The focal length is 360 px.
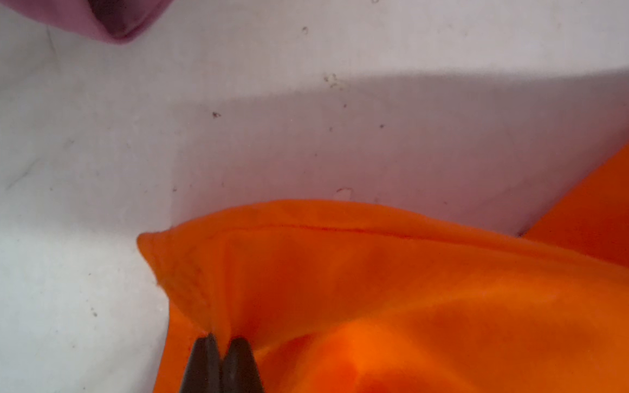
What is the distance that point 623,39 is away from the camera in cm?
12.1

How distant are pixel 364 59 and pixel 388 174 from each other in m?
0.034

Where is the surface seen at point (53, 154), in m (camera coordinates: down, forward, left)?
(-0.013, 0.107, 0.088)

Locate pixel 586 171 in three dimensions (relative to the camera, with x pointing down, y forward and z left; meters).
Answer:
(-0.008, 0.131, -0.078)

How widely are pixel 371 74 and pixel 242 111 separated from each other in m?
0.040

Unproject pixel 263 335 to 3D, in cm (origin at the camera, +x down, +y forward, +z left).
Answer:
(3.3, 9.6, 1.4)

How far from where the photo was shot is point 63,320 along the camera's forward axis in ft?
0.410

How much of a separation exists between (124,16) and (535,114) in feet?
0.407

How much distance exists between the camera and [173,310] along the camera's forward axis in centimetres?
12.8

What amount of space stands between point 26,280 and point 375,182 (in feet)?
0.422

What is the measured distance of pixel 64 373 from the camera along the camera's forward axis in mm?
132

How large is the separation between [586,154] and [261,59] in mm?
100

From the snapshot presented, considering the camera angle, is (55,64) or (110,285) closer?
(55,64)

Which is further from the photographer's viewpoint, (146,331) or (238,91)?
(146,331)

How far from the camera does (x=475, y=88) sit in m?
0.119

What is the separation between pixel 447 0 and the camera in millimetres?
110

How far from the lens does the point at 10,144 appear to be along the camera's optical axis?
0.104 meters

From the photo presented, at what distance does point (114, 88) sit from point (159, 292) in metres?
0.069

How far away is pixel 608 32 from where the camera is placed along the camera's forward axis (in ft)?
0.392

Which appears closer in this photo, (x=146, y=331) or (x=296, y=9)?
(x=296, y=9)

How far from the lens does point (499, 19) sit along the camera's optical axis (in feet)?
0.374
